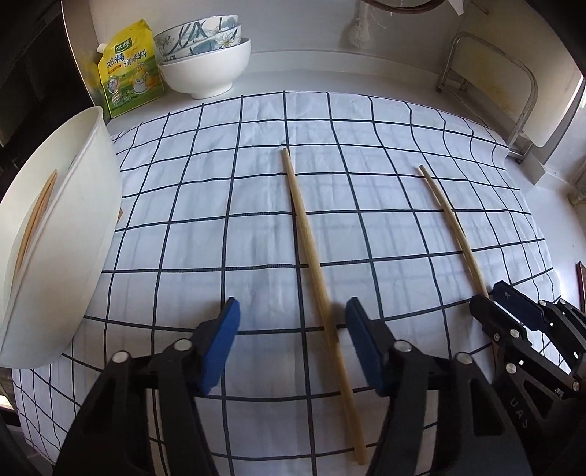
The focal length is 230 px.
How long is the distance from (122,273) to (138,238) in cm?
3.0

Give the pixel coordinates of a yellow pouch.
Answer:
(130, 70)

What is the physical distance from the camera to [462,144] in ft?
0.65

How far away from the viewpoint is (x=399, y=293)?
0.413ft

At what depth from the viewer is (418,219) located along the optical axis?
0.501 feet

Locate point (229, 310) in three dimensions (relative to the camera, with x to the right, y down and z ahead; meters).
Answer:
(-0.030, 0.031, 0.101)

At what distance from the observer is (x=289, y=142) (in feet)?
0.63

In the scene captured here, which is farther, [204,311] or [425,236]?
[425,236]

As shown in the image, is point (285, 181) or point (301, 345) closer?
point (301, 345)

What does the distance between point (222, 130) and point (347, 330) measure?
0.21 meters

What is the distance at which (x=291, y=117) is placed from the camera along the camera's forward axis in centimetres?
20.3

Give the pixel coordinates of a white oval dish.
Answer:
(73,238)

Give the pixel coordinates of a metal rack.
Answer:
[533,90]

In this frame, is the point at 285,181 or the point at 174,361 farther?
the point at 285,181

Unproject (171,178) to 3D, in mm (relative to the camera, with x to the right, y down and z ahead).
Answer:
(-108, -59, 171)

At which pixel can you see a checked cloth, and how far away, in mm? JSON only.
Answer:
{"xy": [219, 219], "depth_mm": 150}

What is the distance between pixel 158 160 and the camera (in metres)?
0.18

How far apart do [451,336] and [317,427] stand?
3.94 inches

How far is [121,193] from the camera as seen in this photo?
16.8 cm

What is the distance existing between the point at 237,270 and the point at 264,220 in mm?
39

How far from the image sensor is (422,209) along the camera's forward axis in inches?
6.18
